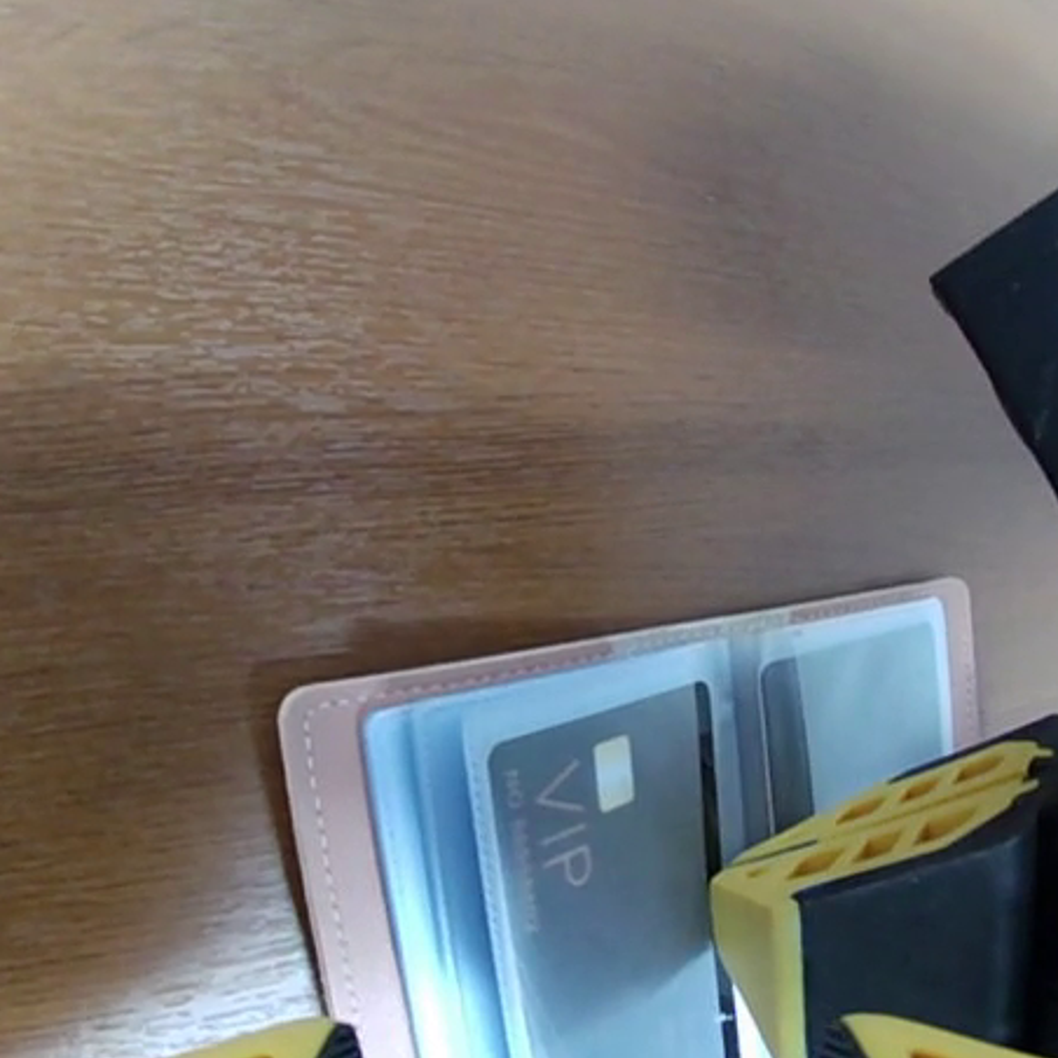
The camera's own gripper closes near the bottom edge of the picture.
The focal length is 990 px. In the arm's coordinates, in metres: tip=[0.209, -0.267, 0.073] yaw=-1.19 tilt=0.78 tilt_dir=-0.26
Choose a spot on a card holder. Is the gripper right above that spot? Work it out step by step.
Card holder: pixel (495, 991)
Going straight down, the gripper lands at: (411, 923)
Error right in the image: about 0.014 m
Error up in the image: about -0.012 m
Image right, in the arm's axes = (cos(yaw), sin(yaw)) = (cos(-1.19), sin(-1.19)) = (0.372, -0.928)
Image up, in the arm's axes = (-sin(yaw), cos(yaw)) = (0.928, 0.372)
Move = error right * image right + error up * image up = 0.014 * (0.372, -0.928) + (-0.012) * (0.928, 0.372) = (-0.006, -0.017) m
Target = tip + move = (0.209, -0.267) + (-0.006, -0.017) = (0.203, -0.284) m
Distance to move = sqrt((-0.006)^2 + (-0.017)^2) = 0.018 m
Lined up (within 0.02 m)? 0.018 < 0.02, so yes
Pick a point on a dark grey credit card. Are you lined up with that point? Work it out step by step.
Dark grey credit card: pixel (605, 797)
Going straight down, the gripper lands at: (411, 923)
Error right in the image: about 0.033 m
Error up in the image: about 0.019 m
Image right, in the arm's axes = (cos(yaw), sin(yaw)) = (cos(-1.19), sin(-1.19)) = (0.372, -0.928)
Image up, in the arm's axes = (-sin(yaw), cos(yaw)) = (0.928, 0.372)
Move = error right * image right + error up * image up = 0.033 * (0.372, -0.928) + 0.019 * (0.928, 0.372) = (0.030, -0.024) m
Target = tip + move = (0.209, -0.267) + (0.030, -0.024) = (0.239, -0.291) m
Distance to move = sqrt(0.030^2 + (-0.024)^2) = 0.038 m
Lined up (within 0.02 m)? 0.038 >= 0.02, so no
